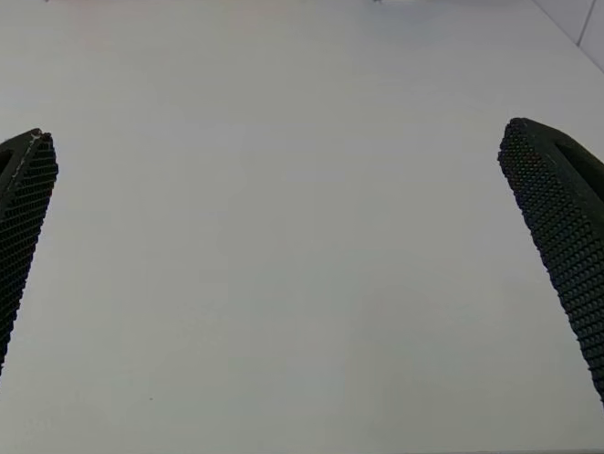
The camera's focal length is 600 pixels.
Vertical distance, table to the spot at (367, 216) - 0.0 in
